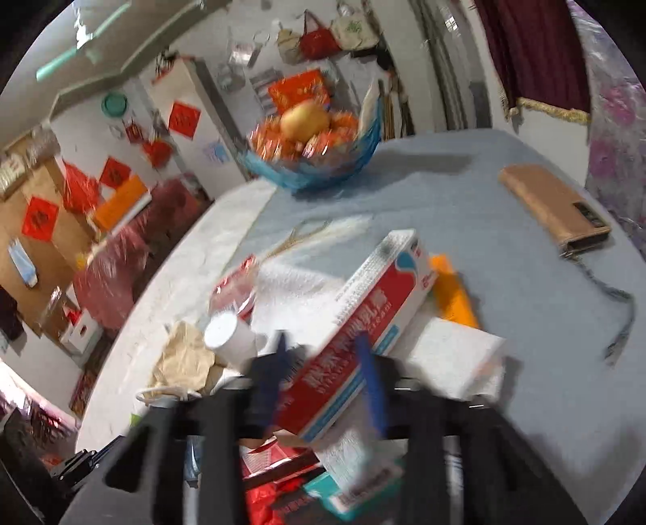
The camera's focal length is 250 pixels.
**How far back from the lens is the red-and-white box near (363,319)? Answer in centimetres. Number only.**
12.1

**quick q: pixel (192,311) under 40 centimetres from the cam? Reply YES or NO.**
YES.

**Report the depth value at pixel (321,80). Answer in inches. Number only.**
57.4

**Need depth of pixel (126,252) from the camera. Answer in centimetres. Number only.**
106.2

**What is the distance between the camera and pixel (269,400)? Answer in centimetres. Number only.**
7.6

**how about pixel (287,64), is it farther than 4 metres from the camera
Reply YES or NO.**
NO.

